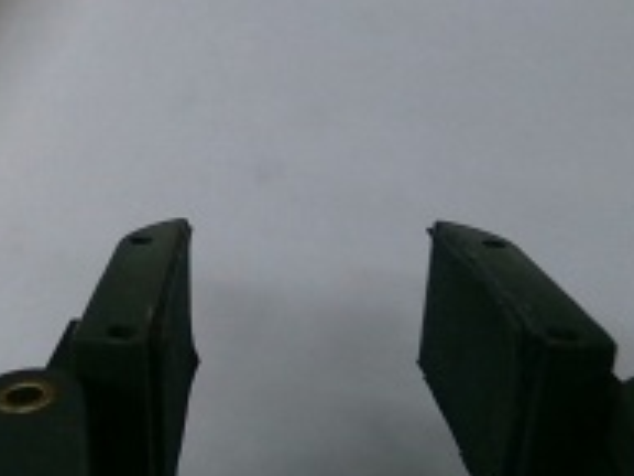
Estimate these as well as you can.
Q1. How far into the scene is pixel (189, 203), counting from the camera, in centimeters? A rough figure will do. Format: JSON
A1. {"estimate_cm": 16}

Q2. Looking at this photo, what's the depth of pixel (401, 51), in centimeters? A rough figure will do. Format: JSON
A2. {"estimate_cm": 18}

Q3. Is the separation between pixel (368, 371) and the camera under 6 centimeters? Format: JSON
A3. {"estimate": false}

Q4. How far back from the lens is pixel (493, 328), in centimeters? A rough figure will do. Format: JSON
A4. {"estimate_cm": 8}

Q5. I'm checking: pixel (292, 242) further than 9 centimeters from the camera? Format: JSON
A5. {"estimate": true}

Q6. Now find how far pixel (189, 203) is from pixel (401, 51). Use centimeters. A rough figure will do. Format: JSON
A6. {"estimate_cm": 7}

